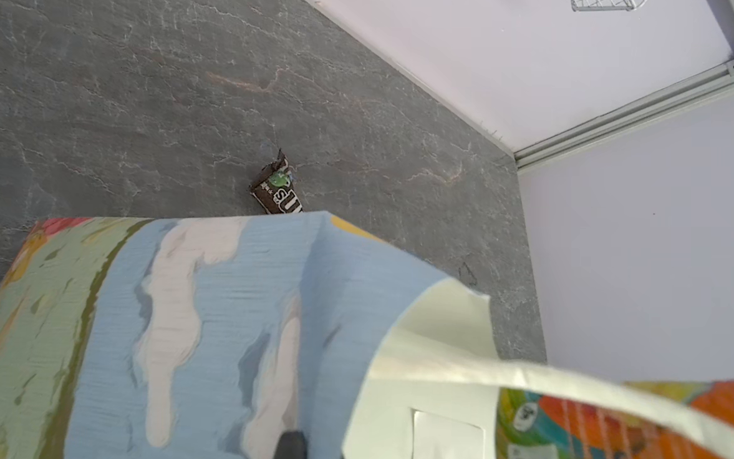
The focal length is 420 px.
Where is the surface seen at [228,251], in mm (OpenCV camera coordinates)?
(-43, 6, 126)

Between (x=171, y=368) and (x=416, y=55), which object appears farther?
(x=416, y=55)

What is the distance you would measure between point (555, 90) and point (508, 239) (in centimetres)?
26.4

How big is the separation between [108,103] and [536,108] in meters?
0.76

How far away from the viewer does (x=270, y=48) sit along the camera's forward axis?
19.62 inches

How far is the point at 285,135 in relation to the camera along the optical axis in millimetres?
479

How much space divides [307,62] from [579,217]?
0.61 metres

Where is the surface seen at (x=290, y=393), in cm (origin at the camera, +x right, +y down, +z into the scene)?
(-1.8, 3.5, 9.5)

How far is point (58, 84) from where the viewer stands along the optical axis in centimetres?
30.5

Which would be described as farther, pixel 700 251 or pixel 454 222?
pixel 700 251

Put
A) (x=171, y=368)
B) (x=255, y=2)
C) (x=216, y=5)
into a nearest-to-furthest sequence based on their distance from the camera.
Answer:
(x=171, y=368) < (x=216, y=5) < (x=255, y=2)

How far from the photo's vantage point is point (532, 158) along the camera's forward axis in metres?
0.95

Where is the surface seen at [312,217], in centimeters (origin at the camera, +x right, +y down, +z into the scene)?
(-1.7, -0.4, 12.5)

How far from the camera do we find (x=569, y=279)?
2.859ft

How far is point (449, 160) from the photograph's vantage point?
74.6 centimetres

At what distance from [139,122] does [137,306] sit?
282 millimetres

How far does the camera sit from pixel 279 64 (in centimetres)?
50.1

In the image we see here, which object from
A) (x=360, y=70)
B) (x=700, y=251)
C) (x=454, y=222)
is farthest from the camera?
(x=700, y=251)

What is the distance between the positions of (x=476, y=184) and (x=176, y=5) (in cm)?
56.5

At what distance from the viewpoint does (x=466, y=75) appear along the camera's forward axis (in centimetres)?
76.8

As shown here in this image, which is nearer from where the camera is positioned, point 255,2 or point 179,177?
point 179,177

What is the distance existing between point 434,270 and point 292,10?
0.52m

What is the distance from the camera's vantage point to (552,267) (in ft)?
2.93
